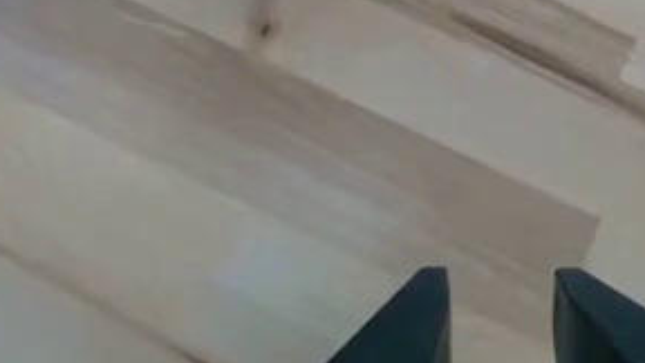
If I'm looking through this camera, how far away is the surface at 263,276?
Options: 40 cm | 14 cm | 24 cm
24 cm
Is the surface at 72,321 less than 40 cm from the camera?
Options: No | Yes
Yes
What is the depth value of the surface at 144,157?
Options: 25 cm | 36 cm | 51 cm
25 cm
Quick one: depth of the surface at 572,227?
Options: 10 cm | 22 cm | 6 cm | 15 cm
22 cm
